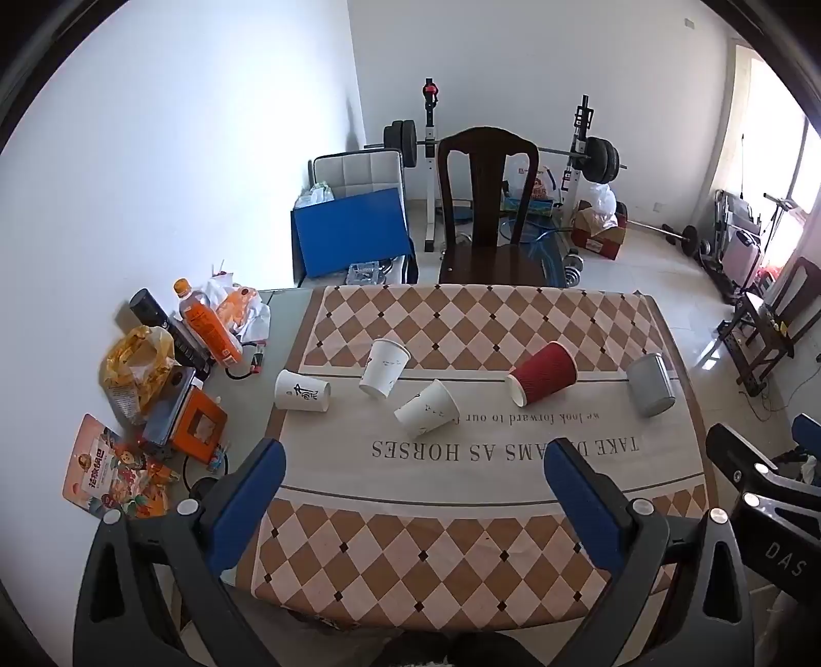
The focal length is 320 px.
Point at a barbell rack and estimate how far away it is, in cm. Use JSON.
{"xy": [580, 155], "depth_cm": 152.2}
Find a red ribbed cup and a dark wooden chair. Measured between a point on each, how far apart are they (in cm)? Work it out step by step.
Red ribbed cup: pixel (542, 373), depth ≈ 48.5 cm
Dark wooden chair: pixel (488, 204), depth ≈ 120.1 cm
Gap in the image plane ≈ 64.8 cm
Depth gap = 120.1 - 48.5 = 71.6 cm
Distance = √(gap in the image plane² + depth gap²) = √(64.8² + 71.6²) = 96.6 cm
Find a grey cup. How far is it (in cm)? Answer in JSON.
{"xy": [650, 385], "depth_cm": 45.3}
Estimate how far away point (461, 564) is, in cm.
37.6
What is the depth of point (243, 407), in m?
0.557
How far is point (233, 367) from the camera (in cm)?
61.6
